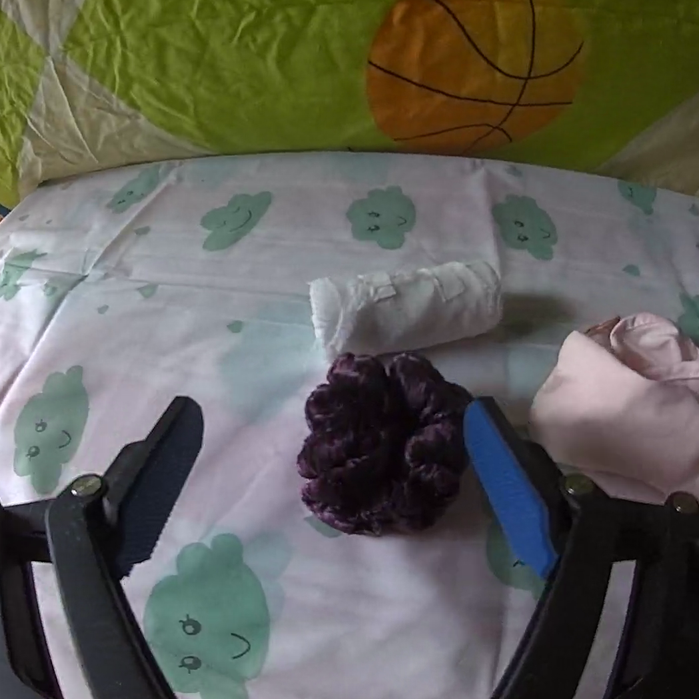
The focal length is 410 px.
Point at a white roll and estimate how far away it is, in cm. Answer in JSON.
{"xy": [371, 313], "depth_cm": 15.4}
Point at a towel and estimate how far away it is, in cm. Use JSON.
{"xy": [627, 406], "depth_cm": 10.8}
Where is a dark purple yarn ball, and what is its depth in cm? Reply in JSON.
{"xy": [382, 461], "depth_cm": 11.2}
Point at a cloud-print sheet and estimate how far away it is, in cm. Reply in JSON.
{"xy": [119, 292], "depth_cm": 21.6}
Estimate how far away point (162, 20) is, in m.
0.212
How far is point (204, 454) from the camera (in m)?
0.144
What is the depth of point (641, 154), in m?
0.245
